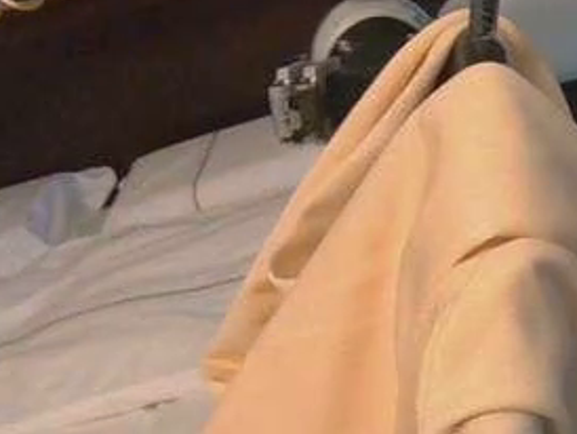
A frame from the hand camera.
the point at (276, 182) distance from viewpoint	159.9 cm
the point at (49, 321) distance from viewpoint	126.9 cm
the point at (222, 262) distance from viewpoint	122.0 cm
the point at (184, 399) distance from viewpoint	102.0 cm
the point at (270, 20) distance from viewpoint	194.7 cm
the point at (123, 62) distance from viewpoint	202.2 cm
